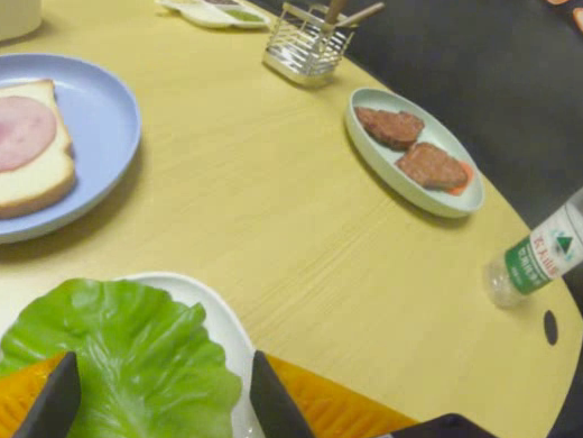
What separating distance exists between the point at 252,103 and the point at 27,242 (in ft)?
0.913

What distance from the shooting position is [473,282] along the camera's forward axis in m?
0.346

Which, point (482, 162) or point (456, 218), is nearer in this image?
point (456, 218)

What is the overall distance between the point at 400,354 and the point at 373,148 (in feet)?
0.694

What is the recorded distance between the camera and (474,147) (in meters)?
0.589

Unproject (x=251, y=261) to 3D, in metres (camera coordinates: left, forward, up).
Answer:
(0.028, 0.259, -0.034)

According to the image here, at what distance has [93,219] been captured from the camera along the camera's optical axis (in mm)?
219

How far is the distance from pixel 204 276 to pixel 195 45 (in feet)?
1.174

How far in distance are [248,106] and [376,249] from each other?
8.23 inches

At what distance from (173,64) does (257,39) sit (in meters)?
0.184

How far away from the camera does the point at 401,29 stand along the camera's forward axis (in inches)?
22.17

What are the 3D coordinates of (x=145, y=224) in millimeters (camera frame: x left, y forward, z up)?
(99, 236, -4)

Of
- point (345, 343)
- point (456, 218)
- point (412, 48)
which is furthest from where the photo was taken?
point (412, 48)

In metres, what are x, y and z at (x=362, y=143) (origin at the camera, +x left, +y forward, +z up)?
(-0.075, 0.363, 0.086)

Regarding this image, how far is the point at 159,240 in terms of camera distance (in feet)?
0.768

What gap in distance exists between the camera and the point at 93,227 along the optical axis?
216mm

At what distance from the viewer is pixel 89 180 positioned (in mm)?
220

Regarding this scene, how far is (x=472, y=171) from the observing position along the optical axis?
42.9 cm

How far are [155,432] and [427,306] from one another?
255 millimetres

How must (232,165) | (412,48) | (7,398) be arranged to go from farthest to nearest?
1. (412,48)
2. (232,165)
3. (7,398)

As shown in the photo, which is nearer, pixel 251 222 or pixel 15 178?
pixel 15 178

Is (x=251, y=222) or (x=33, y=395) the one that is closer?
(x=33, y=395)

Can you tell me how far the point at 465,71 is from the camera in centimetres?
52.9
